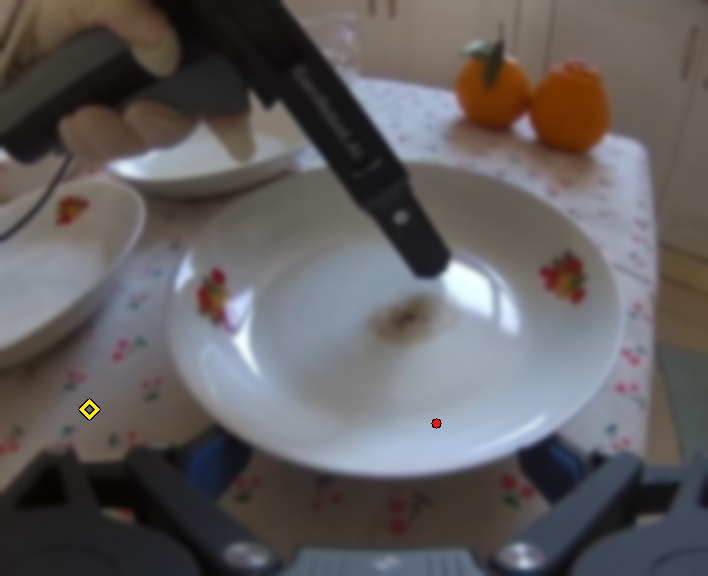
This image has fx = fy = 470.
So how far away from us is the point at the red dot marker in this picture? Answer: 13.9 centimetres
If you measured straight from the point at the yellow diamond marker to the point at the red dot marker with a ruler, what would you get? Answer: 15.4 centimetres
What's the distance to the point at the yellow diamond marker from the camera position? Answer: 18.3 centimetres
